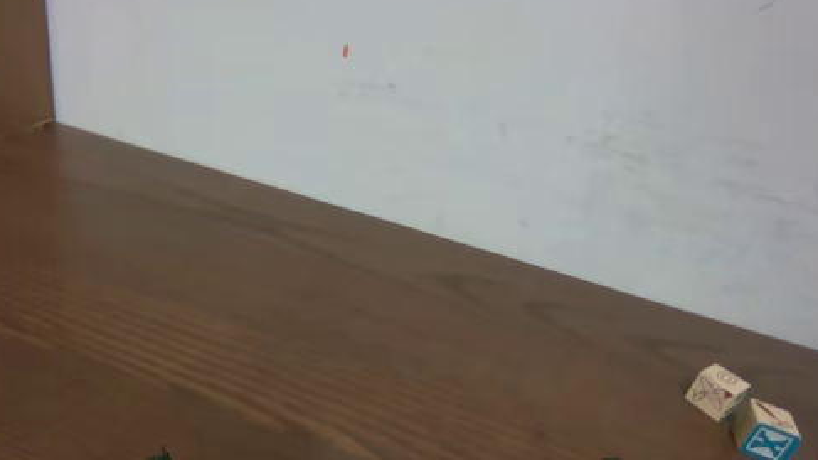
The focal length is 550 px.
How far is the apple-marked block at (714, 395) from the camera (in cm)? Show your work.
Real size: about 3.6 cm
Endpoints: (704, 411), (729, 373)
Size in the image = sqrt((729 - 704)^2 + (411 - 373)^2) = 45 px
Distance from the camera = focal length * real size / size in the image = 550 * 3.6 / 45 = 44.0 cm
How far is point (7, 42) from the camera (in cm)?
58.5
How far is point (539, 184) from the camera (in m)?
0.575
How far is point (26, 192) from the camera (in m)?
0.507
